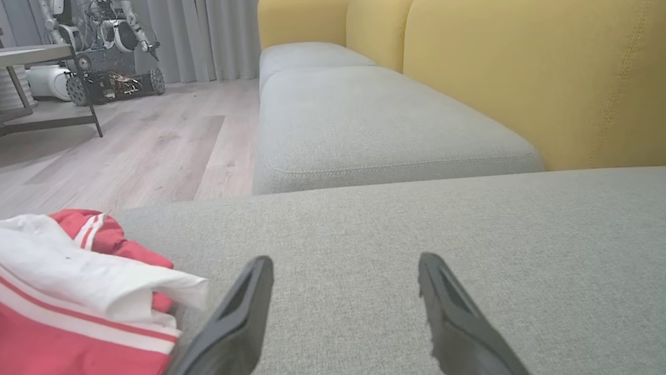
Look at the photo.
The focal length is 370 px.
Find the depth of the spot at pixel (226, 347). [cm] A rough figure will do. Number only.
7
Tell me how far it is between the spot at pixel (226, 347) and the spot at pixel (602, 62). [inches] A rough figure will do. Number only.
31
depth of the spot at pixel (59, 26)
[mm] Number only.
3023
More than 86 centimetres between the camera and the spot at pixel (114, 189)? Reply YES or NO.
YES
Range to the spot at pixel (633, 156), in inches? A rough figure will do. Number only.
26
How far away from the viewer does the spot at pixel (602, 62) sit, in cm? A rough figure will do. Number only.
64
